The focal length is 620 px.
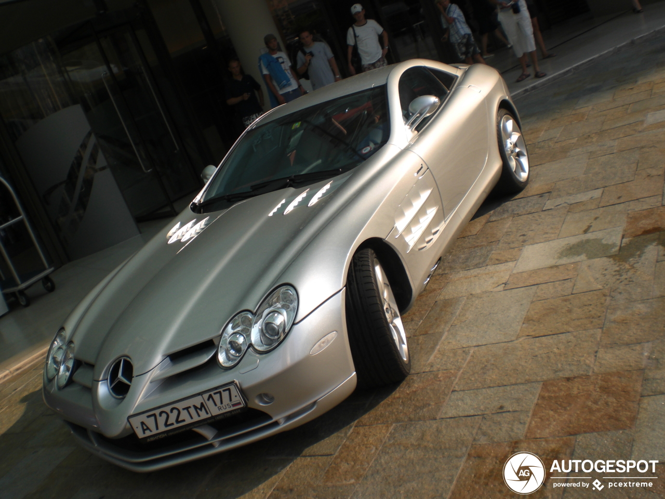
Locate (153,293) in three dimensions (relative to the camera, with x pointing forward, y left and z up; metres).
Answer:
(3.02, 0.88, -0.22)

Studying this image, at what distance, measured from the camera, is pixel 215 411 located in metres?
2.46

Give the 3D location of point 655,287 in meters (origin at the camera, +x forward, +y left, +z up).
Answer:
(2.83, -1.48, -0.17)

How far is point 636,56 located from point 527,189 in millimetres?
4074

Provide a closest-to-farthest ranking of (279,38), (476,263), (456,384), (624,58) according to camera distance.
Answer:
(456,384) < (476,263) < (624,58) < (279,38)

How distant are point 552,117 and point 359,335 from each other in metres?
4.56

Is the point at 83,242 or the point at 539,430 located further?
the point at 83,242

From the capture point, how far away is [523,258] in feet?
11.9

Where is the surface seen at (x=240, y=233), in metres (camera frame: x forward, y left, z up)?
(3.19, 0.48, 0.08)

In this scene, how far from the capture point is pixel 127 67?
31.3ft

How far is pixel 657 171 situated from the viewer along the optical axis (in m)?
4.02

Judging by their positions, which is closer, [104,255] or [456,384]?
[456,384]

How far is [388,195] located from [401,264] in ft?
1.17

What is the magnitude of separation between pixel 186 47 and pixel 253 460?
9529 millimetres

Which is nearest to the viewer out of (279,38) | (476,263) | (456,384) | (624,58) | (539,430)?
(539,430)

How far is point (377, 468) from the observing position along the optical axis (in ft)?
7.94

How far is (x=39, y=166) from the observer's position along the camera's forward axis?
8188mm

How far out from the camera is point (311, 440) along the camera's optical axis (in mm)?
2779

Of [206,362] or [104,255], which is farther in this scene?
[104,255]

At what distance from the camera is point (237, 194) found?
3822 mm

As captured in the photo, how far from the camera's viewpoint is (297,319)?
2.45 m

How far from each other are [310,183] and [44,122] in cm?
607

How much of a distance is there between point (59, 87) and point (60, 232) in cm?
211
